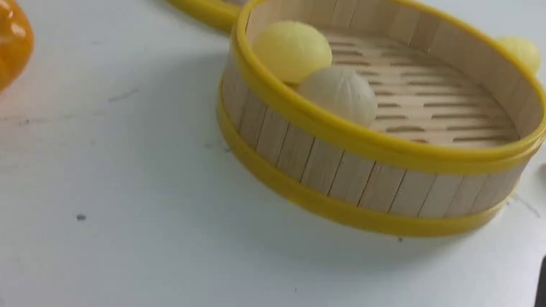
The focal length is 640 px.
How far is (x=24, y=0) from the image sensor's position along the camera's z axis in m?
0.51

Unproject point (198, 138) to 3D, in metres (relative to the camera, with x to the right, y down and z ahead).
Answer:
(-0.047, -0.010, 0.417)

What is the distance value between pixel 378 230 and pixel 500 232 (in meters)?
0.09

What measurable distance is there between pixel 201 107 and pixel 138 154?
0.226 feet

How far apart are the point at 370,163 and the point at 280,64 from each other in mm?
104

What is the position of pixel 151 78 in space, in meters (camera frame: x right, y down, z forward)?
(-0.084, -0.052, 0.460)

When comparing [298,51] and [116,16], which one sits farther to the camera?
[116,16]

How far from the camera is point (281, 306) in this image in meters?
0.32

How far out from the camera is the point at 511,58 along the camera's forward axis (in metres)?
0.48

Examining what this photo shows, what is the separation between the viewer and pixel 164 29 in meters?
0.52

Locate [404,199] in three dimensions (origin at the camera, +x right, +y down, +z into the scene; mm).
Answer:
(76, 27, 369)

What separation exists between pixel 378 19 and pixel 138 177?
25.1 centimetres

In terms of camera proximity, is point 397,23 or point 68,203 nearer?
point 68,203

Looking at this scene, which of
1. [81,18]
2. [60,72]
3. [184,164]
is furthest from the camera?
[81,18]

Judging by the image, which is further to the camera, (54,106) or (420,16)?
(420,16)

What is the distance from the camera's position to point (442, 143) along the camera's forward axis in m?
0.43

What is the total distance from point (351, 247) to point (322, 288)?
39 mm

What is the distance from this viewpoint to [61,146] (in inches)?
15.10

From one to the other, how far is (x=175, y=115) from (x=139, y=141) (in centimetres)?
3.7

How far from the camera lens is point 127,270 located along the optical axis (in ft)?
1.06

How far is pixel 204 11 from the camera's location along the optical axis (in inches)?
21.09

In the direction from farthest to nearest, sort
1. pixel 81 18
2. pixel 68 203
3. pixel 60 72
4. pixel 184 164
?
pixel 81 18 → pixel 60 72 → pixel 184 164 → pixel 68 203

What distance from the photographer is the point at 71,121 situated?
404mm
